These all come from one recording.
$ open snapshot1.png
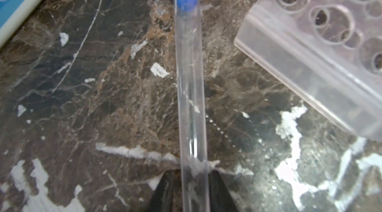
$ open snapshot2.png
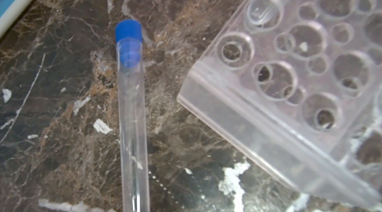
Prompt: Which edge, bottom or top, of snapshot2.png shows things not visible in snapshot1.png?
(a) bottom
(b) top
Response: b

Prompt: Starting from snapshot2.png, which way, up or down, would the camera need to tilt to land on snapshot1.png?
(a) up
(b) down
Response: b

